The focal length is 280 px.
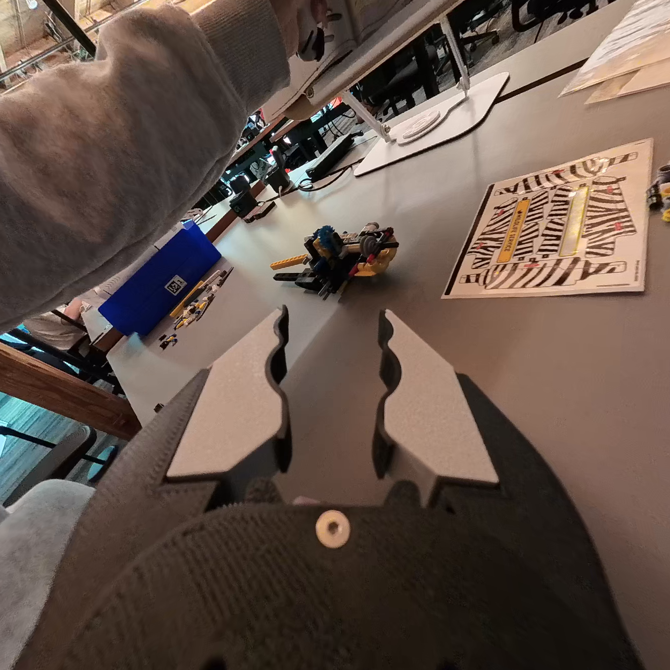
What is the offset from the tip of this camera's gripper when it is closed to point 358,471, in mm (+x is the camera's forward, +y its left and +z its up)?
(16, -14, -96)

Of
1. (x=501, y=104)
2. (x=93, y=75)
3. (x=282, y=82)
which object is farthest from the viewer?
(x=501, y=104)

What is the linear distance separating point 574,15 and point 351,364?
2424 mm

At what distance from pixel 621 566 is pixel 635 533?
0.012 metres

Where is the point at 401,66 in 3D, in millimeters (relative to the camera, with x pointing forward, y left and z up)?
(1733, -408, 1653)

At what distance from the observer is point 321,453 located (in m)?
0.190

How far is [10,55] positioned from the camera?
4020 millimetres

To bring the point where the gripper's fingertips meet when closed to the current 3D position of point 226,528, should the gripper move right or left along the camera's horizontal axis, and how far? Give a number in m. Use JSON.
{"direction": "left", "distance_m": 0.019}

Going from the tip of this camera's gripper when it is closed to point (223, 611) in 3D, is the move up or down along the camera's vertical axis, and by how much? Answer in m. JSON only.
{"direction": "down", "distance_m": 0.055}

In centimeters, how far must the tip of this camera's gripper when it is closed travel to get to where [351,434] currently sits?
8.8

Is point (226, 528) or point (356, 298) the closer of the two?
point (226, 528)

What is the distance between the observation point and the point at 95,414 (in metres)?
1.691

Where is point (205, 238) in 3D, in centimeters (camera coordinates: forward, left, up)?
(67.4, 31.1, 23.1)

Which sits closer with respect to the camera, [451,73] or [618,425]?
[618,425]

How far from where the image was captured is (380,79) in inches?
61.11

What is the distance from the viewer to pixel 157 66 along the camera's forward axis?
0.196 metres

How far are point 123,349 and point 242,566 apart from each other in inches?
31.40

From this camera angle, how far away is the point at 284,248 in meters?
0.484

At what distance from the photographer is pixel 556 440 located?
126 millimetres

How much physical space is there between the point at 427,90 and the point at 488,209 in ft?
6.820

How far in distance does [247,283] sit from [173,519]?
462mm

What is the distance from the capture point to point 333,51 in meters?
0.348

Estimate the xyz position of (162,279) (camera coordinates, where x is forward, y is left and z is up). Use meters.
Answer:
(0.634, 0.388, 0.126)

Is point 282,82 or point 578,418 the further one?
point 282,82

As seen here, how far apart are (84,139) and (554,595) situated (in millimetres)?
306

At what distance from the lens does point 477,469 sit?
2.50 inches

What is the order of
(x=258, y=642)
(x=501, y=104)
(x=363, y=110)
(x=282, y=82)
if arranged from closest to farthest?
(x=258, y=642), (x=282, y=82), (x=501, y=104), (x=363, y=110)
